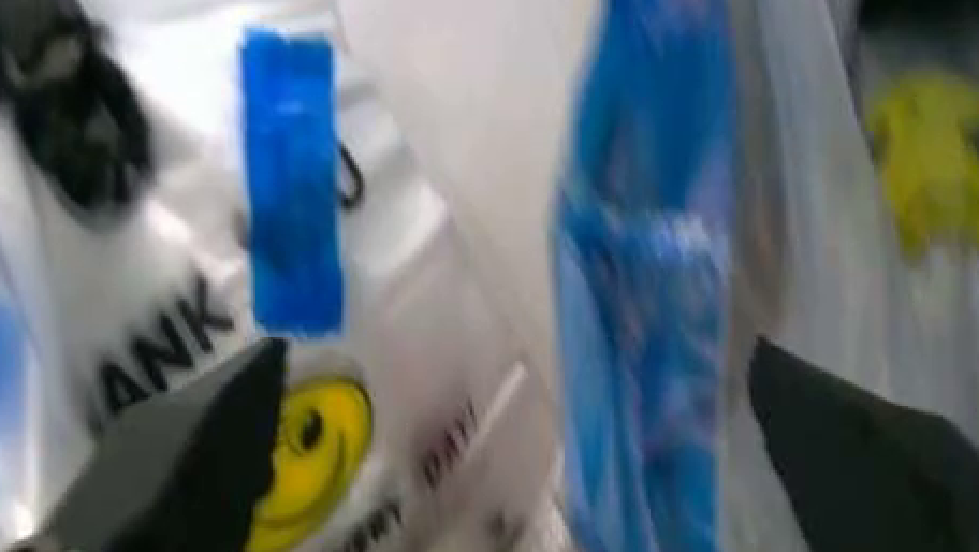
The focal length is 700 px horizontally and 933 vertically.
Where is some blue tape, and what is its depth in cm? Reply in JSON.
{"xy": [286, 71], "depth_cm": 39.0}
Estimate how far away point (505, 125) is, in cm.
57.6
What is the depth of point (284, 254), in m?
0.393
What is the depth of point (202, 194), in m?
0.397
